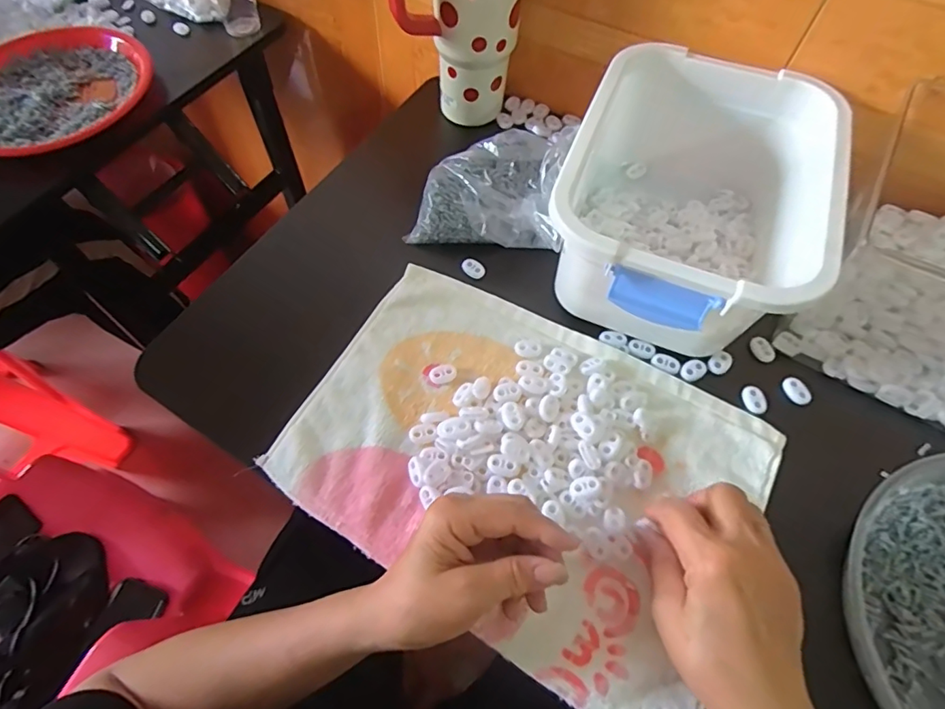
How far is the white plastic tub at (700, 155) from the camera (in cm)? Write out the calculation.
Edges: (684, 48), (686, 356)
Physical size ≈ 25.9 cm
Size in the image = √((686 − 684)² + (356 − 48)²) = 308 px
Focal length ≈ 520 px
Distance = focal length × physical size ÷ size in the image = 520 × 25.9 ÷ 308 = 43.7 cm
